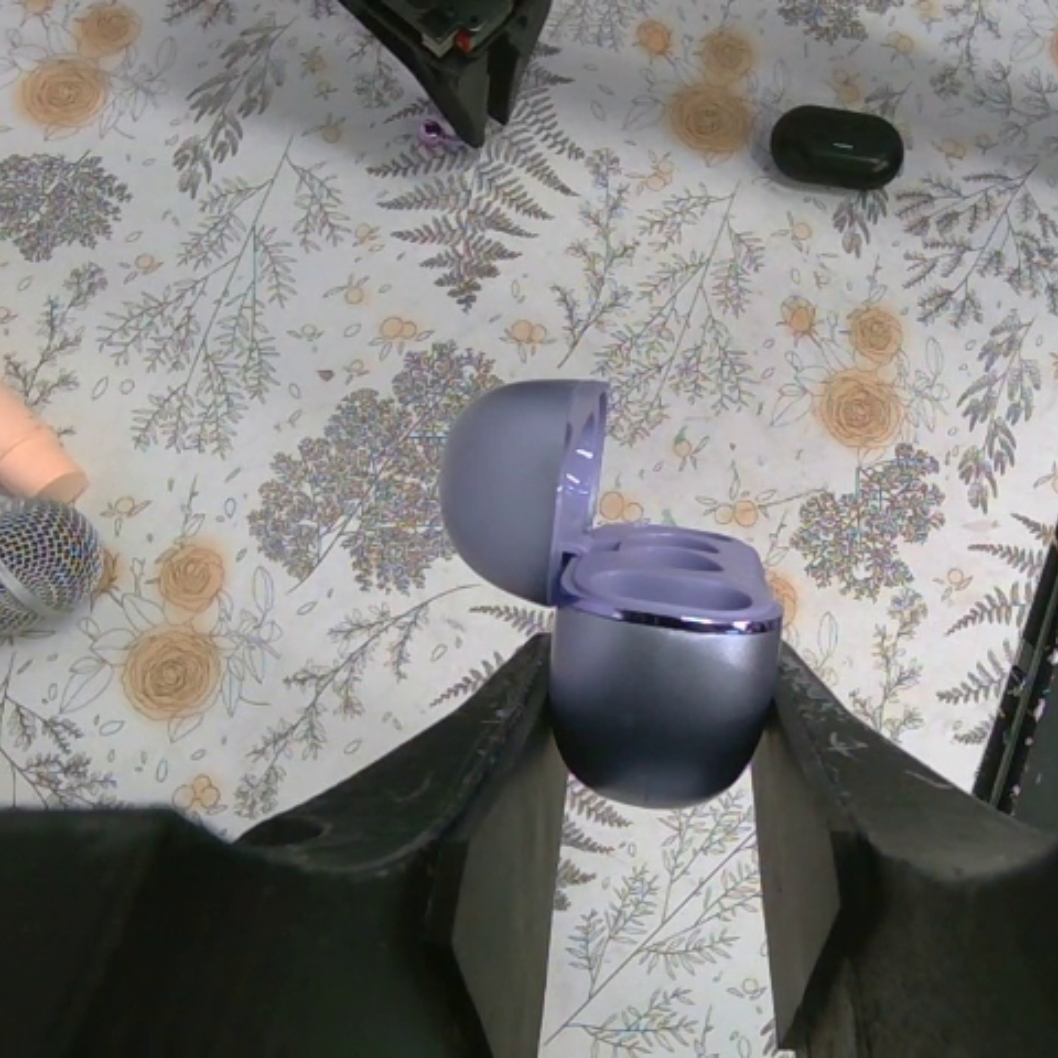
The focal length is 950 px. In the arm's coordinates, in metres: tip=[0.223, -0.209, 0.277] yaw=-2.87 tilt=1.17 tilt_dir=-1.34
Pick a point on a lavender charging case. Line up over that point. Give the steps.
Lavender charging case: at (664, 638)
Going straight down, the gripper lands at: (658, 658)
Error right in the image ≈ -0.003 m
Error up in the image ≈ -0.006 m (as if seen from straight overhead; perspective puts the point's pixel above the landing spot)
Image right, in the arm's axes = (cos(yaw), sin(yaw)) = (cos(-2.87), sin(-2.87)) = (-0.963, -0.268)
Image up, in the arm's axes = (-sin(yaw), cos(yaw)) = (0.268, -0.963)
Move = error right × image right + error up × image up = -0.003 × (-0.963, -0.268) + (-0.006) × (0.268, -0.963) = (0.001, 0.007) m
Goal = tip + move = (0.223, -0.209) + (0.001, 0.007) = (0.224, -0.202) m
Distance to move = √(0.001² + 0.007²) = 0.007 m
Already lined up (within 0.02 m)? 0.007 < 0.02, so yes
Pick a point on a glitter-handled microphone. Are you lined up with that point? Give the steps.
Glitter-handled microphone: at (9, 578)
Going straight down, the gripper lands at: (658, 658)
Error right in the image ≈ -0.225 m
Error up in the image ≈ 0.061 m
Image right, in the arm's axes = (cos(yaw), sin(yaw)) = (cos(-2.87), sin(-2.87)) = (-0.963, -0.268)
Image up, in the arm's axes = (-sin(yaw), cos(yaw)) = (0.268, -0.963)
Move = error right × image right + error up × image up = -0.225 × (-0.963, -0.268) + 0.061 × (0.268, -0.963) = (0.233, 0.002) m
Goal = tip + move = (0.223, -0.209) + (0.233, 0.002) = (0.456, -0.207) m
Distance to move = √(0.233² + 0.002²) = 0.233 m
Lined up (within 0.02 m)? 0.233 ≥ 0.02, so no
